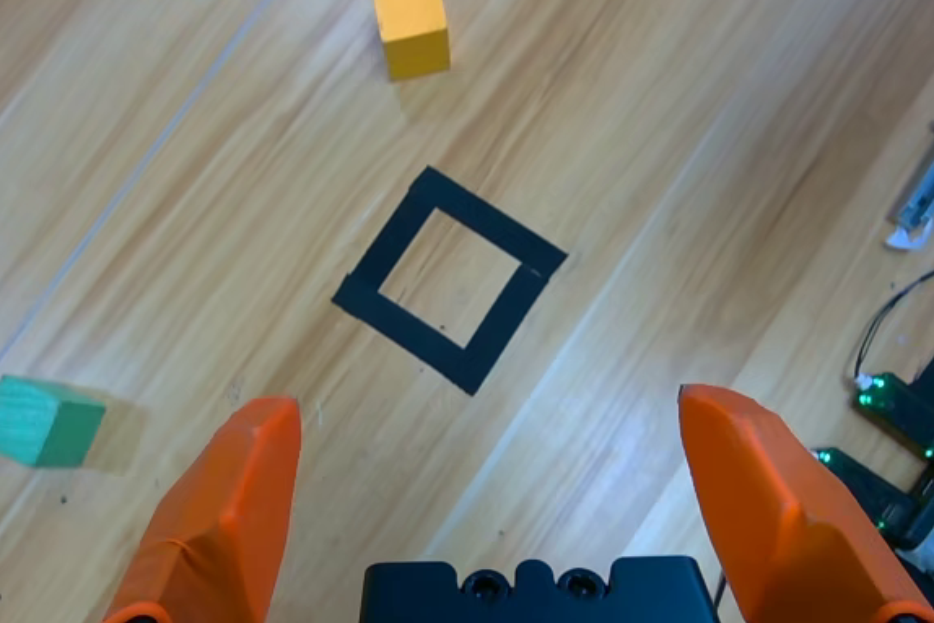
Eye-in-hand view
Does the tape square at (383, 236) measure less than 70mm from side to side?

No.

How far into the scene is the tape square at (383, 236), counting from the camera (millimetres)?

Around 388mm.

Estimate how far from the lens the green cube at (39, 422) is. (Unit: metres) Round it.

Around 0.34m.

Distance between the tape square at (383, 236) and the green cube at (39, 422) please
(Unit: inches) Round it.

Around 9in.

